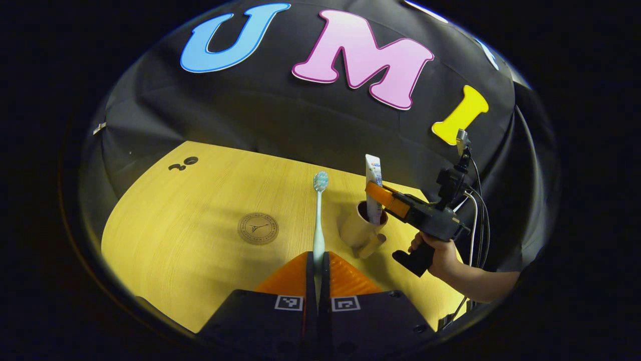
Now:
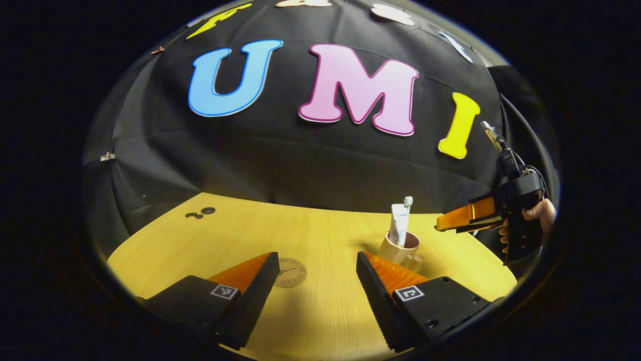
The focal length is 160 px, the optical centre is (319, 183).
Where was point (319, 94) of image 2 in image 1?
[318, 55]
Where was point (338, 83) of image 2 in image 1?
[341, 48]
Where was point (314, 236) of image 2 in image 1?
[289, 192]
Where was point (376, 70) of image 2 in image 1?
[387, 44]
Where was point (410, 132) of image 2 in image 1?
[407, 107]
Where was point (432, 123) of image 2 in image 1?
[433, 104]
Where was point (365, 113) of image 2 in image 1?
[363, 80]
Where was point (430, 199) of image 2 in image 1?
[411, 173]
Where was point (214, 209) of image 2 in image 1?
[197, 159]
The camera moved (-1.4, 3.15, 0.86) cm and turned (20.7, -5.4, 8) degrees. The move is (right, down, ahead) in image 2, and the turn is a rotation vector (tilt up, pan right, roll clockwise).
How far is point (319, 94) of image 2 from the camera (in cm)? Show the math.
Same point in image 1: (318, 55)
Lens distortion: too large to triangulate
Depth by eye ~ 37.6 cm
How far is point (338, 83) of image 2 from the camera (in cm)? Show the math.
Same point in image 1: (341, 48)
Lens distortion: too large to triangulate
Depth by eye ~ 36.3 cm
